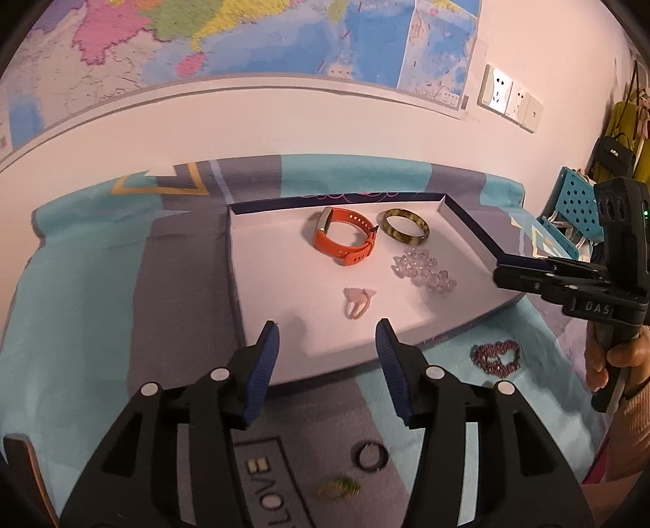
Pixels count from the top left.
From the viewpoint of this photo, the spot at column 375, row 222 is 29.6 centimeters away.
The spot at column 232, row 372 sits 7.7 centimeters from the camera.
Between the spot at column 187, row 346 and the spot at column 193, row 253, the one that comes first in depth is the spot at column 187, row 346.
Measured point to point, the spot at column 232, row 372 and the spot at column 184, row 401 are 2.1 centimeters apart.
